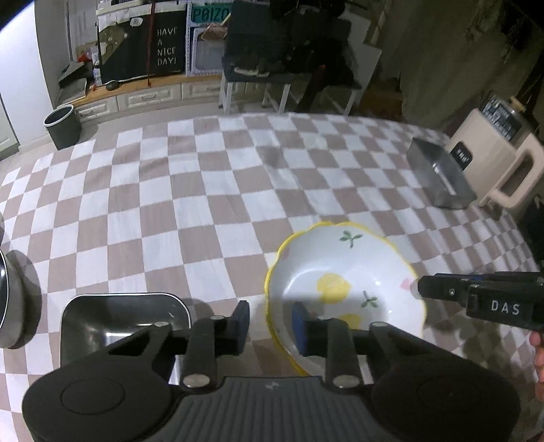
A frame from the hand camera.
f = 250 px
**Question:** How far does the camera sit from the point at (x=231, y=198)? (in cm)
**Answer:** Close to 27.6 cm.

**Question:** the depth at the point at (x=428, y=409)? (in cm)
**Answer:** Approximately 4.2 cm.

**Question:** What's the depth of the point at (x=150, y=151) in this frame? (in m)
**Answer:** About 0.293 m.

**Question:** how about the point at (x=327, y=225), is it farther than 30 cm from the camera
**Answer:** No.

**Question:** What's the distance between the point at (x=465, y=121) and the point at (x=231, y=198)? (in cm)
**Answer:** Just about 46.0 cm.

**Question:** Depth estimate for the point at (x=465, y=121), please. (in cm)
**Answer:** I'd say 33.2 cm.

